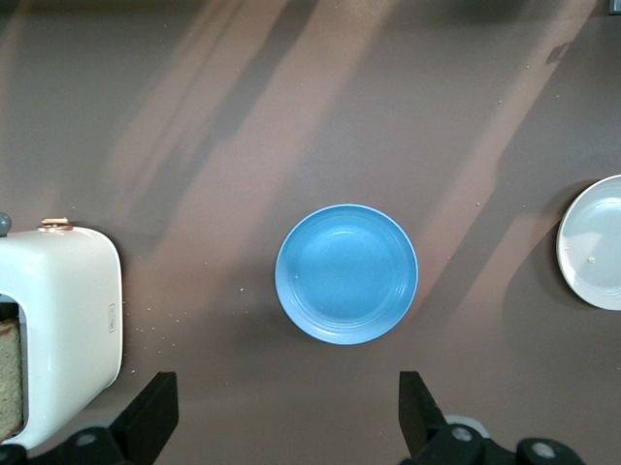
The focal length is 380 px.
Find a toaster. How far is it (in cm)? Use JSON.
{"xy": [59, 266], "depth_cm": 39.1}
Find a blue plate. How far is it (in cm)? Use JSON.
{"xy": [345, 263], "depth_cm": 54.1}
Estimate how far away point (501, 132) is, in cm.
53.9
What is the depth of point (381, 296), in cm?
54.4
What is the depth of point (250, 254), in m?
0.538
